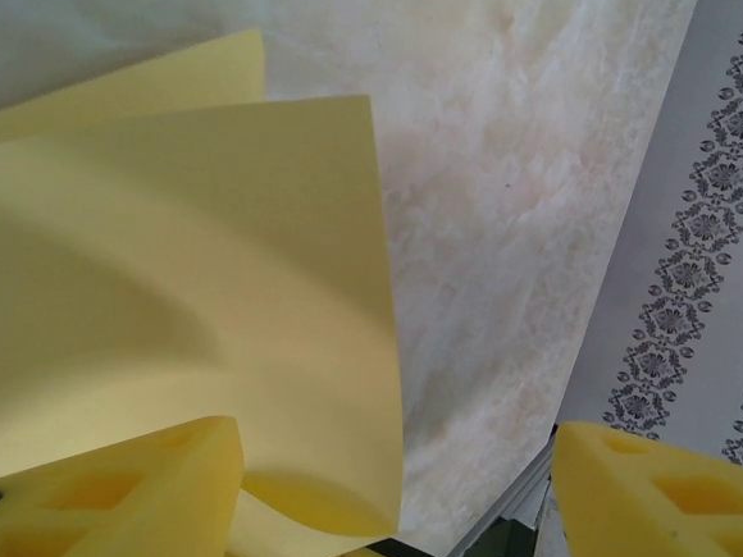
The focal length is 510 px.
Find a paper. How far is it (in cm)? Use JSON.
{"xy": [218, 72], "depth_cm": 11.0}
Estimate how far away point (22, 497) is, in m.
0.06
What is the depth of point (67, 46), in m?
0.09
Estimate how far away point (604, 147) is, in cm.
38.3
